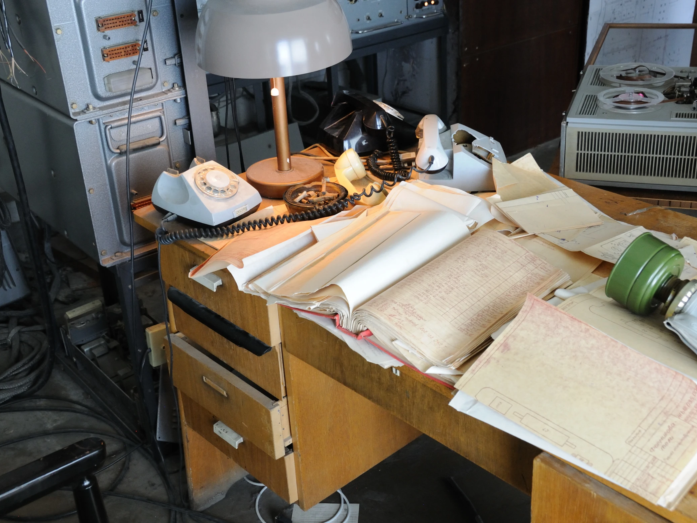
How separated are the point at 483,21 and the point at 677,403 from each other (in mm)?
2771

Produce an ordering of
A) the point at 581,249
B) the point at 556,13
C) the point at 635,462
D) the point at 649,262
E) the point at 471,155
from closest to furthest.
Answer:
1. the point at 635,462
2. the point at 649,262
3. the point at 581,249
4. the point at 471,155
5. the point at 556,13

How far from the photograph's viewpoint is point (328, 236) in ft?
4.01

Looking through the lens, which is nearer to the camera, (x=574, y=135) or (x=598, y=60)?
(x=574, y=135)

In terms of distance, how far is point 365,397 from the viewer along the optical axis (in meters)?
1.19

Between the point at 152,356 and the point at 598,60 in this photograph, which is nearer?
the point at 152,356

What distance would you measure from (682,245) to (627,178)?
0.68m

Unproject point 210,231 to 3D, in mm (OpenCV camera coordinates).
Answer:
(-247, -53, 1298)

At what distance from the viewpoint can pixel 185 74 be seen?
1593mm

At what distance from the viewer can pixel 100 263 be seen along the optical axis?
5.40ft

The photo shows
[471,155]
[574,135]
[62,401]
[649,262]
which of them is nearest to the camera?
[649,262]

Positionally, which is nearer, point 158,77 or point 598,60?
point 158,77

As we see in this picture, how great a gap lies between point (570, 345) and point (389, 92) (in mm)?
2897

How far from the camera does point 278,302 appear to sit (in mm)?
1085

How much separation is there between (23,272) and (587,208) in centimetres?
214

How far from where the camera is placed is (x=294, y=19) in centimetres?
120

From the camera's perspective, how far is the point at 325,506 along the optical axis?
1797 mm

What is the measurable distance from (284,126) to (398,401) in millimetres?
652

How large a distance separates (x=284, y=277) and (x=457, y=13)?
233 centimetres

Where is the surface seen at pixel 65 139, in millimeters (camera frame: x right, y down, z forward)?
(-598, -258, 1543)

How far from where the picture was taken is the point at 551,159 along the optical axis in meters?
3.67

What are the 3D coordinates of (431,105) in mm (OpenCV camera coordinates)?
(389, -730, 3397)

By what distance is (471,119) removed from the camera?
342cm
